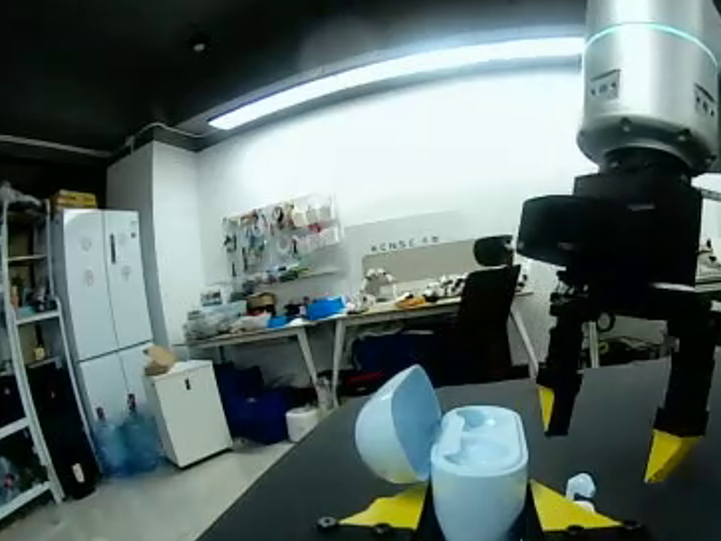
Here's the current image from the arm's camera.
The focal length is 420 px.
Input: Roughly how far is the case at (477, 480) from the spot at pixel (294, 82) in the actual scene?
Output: 343 cm
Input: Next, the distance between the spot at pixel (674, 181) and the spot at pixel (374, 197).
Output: 313 cm
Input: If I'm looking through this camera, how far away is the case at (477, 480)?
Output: 9 cm
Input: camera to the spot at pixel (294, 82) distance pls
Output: 309 cm
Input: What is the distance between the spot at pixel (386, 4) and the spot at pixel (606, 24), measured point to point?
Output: 316 cm
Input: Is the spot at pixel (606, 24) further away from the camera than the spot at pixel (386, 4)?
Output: No
